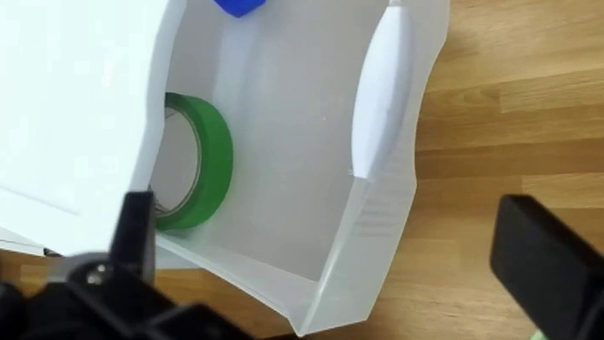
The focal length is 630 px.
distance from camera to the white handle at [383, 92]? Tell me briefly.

Depth: 31.7 centimetres.

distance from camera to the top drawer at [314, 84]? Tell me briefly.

Depth: 43.0 centimetres.

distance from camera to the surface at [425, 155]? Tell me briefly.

Depth: 61.8 centimetres.

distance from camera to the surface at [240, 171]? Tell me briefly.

Depth: 45.9 centimetres.

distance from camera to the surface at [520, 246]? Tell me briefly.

Depth: 15.8 centimetres.

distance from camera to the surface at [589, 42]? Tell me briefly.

Depth: 54.6 centimetres.

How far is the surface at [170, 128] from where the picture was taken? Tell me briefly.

Approximately 47.3 centimetres.

